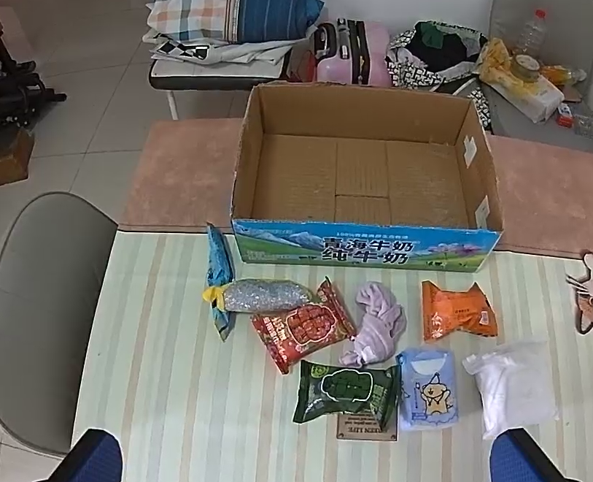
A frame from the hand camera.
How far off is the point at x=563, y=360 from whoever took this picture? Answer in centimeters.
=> Somewhere near 55.0cm.
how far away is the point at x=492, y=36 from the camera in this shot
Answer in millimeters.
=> 1273mm from the camera.
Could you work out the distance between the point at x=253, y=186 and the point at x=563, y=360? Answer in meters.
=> Somewhere around 0.531m.
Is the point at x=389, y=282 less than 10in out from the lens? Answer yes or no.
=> no
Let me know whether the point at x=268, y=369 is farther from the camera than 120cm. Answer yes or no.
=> no
